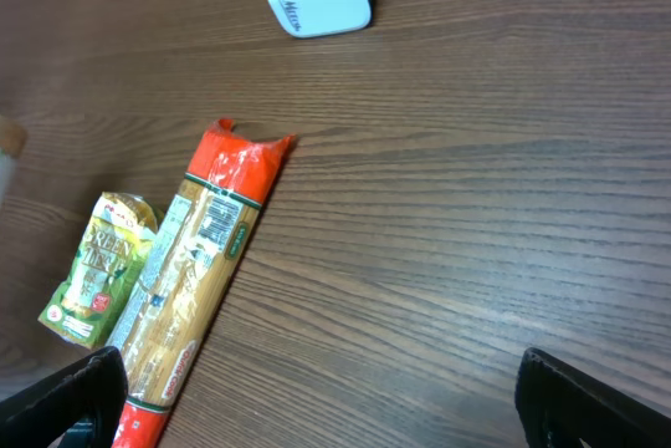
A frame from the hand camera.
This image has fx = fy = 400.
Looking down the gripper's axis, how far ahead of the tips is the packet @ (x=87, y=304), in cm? Roughly 21.0 cm.
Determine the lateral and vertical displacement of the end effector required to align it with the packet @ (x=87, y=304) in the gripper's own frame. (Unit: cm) The gripper should go 20.1 cm left and 13.6 cm down.
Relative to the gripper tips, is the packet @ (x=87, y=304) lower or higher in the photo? In the photo, the packet @ (x=87, y=304) appears higher than the gripper tips.
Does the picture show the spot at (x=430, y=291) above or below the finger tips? The spot at (x=430, y=291) appears above the finger tips in the picture.
